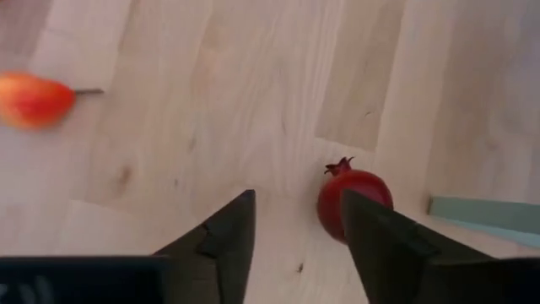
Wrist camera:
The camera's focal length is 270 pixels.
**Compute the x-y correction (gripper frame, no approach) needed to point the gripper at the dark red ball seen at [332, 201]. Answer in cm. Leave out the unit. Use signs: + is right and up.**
(2.6, -2.8)

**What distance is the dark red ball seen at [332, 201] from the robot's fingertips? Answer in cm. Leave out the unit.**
6.1

